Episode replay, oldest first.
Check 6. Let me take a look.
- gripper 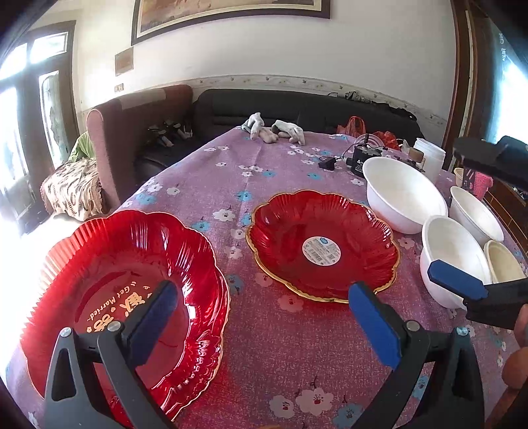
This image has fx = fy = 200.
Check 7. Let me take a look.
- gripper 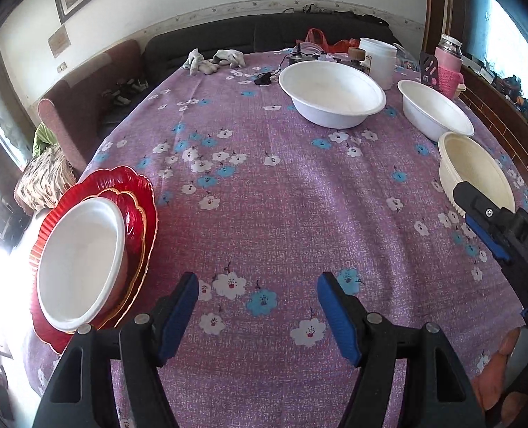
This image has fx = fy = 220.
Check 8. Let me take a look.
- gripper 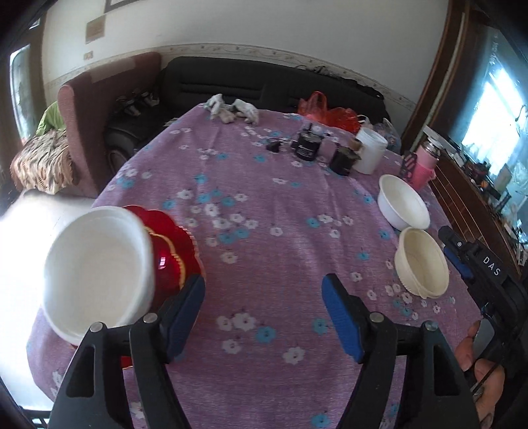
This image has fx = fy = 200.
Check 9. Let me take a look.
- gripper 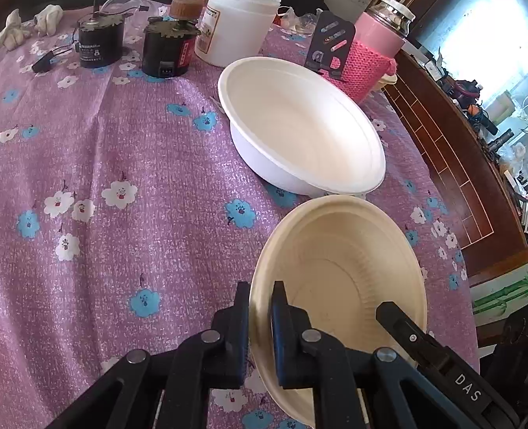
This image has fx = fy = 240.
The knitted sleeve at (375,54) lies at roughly 22.8cm from the camera.
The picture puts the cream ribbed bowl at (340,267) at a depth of 17.9cm.
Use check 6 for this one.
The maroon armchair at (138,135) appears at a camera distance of 101.9cm.
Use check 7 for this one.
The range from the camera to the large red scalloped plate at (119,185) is 19.4cm.
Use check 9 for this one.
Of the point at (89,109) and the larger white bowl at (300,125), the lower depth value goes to the point at (89,109).
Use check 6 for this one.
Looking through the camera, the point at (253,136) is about 47.7cm away.
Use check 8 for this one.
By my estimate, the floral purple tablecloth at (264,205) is 34.3cm from the camera.
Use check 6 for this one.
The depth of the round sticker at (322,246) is 21.9cm.
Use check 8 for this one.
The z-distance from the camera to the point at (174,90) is 117.8cm.
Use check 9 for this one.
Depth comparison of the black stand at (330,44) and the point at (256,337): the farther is the black stand at (330,44).
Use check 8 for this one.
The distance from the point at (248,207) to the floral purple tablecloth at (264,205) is 2.8cm.
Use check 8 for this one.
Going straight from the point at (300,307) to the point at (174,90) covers 161.4cm.
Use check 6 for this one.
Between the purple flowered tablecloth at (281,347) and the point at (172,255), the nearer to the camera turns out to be the purple flowered tablecloth at (281,347).
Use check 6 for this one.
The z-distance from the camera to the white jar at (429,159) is 31.4cm.
